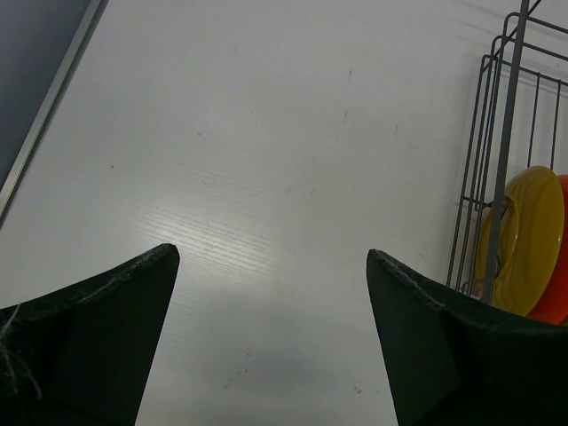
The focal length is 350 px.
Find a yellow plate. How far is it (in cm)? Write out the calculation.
Position in the image: (533, 219)
Opposite edges: (499, 237), (560, 244)
Span in the image = sqrt((560 - 499)^2 + (244 - 237)^2) = 61 px
Physical span ≈ 4.7 cm
Distance = focal length * physical span / span in the image = 350 * 4.7 / 61 = 27.0 cm
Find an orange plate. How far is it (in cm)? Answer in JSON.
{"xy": [551, 310], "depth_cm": 27.1}
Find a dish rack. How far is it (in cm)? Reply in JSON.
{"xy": [535, 82], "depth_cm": 45.1}
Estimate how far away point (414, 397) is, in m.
0.094
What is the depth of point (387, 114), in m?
0.416
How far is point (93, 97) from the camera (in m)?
0.377
